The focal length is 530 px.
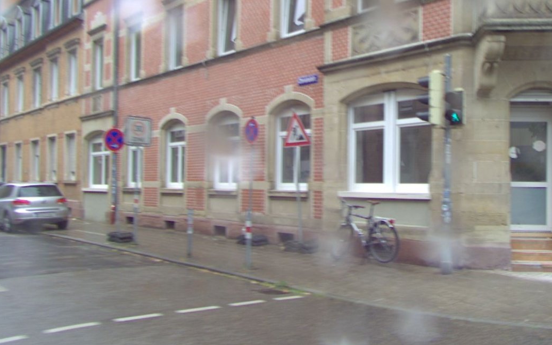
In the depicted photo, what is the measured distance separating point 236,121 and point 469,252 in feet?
25.0

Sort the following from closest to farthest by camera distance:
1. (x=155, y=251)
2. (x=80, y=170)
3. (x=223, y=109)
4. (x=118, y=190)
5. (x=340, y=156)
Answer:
(x=340, y=156)
(x=155, y=251)
(x=223, y=109)
(x=118, y=190)
(x=80, y=170)

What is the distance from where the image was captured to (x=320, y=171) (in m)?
11.4

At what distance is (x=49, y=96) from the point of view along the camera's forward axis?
958 inches

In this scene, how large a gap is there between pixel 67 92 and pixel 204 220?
1112 cm

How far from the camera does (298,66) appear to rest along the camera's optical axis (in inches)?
471

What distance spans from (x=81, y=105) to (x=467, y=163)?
16.9 meters

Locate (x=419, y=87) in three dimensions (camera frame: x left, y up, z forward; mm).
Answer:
(-2703, 1527, 9714)

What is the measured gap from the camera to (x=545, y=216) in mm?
9110

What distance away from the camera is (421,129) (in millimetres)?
10707

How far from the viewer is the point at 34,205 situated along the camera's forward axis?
16857mm

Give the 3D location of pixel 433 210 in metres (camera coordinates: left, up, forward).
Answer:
(-2.78, -0.65, 9.13)

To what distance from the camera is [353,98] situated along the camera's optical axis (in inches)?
424

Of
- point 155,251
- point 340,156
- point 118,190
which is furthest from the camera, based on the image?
point 118,190

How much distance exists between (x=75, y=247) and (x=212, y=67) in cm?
570

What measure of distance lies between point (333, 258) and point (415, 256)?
165 centimetres

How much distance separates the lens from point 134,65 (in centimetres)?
1893

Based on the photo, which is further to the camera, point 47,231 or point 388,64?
point 47,231

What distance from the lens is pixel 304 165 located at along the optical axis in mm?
13461

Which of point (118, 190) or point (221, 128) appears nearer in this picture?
point (221, 128)

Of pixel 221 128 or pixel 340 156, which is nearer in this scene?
pixel 340 156

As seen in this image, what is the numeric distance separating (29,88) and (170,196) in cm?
1430

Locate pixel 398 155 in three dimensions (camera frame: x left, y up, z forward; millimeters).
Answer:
(-2391, 317, 10085)
